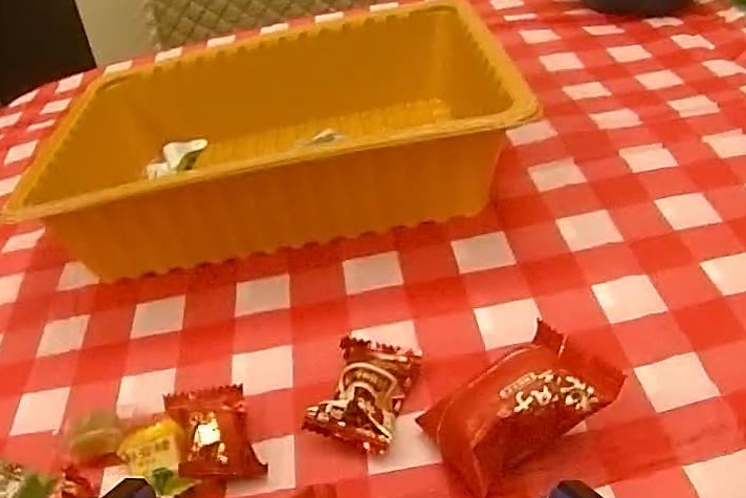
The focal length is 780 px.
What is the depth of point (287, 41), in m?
0.514
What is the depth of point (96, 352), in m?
0.375
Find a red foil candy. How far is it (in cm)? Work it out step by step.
Position in the image: (543, 386)
Edges: (446, 462), (588, 353)
Span in pixels = sqrt((588 - 446)^2 + (462 - 353)^2) = 179 px
True span ≈ 6.3 cm
Distance = focal length * true span / span in pixels = 780 * 6.3 / 179 = 27.5 cm
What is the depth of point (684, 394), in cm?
28.1
